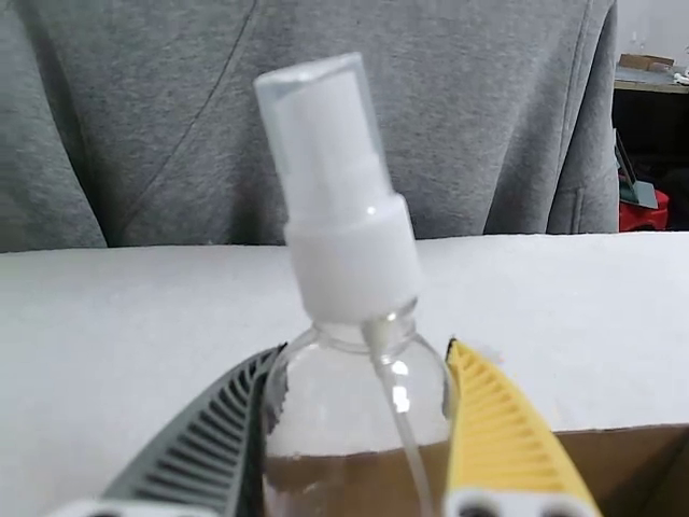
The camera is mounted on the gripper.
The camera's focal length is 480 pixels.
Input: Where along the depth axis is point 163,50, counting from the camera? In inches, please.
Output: 11.2
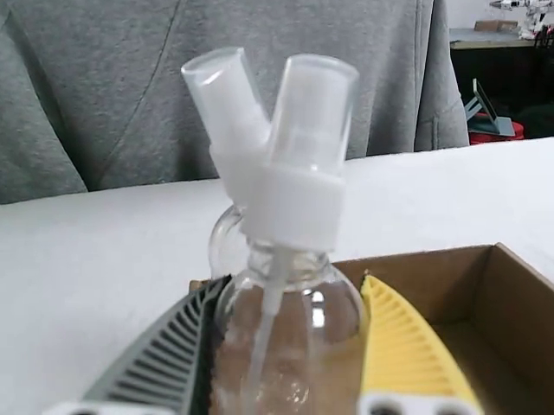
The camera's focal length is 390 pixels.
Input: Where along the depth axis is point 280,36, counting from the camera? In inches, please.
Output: 14.5
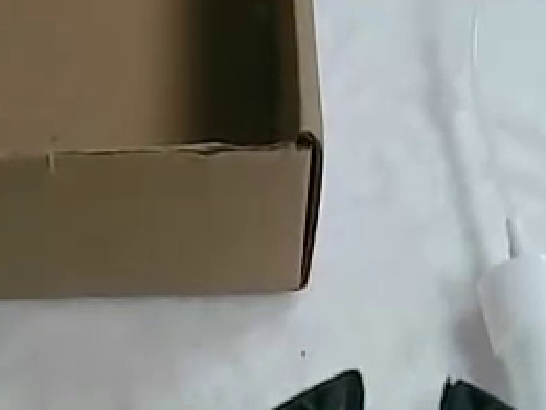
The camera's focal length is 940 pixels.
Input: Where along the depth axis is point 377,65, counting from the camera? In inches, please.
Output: 10.8
